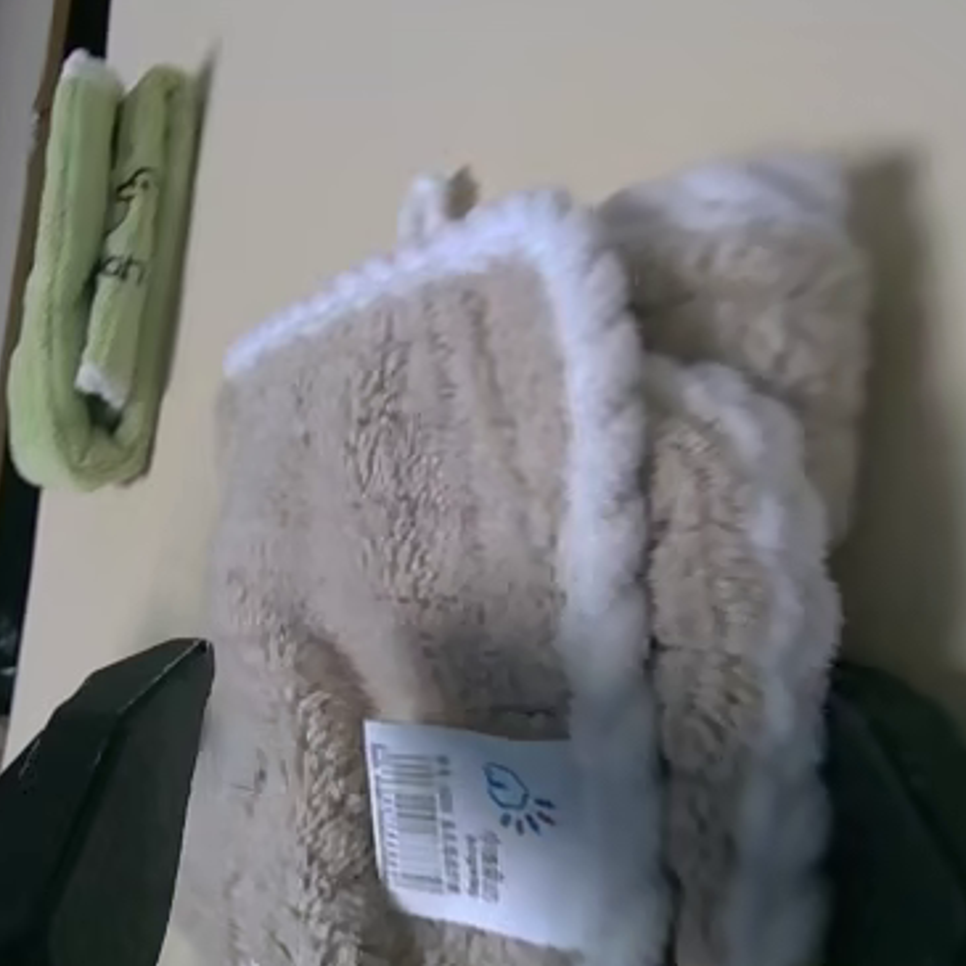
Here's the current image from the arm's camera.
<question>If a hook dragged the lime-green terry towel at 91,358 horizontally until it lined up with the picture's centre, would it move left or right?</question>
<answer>right</answer>
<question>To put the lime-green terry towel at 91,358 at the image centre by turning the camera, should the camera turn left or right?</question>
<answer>left</answer>
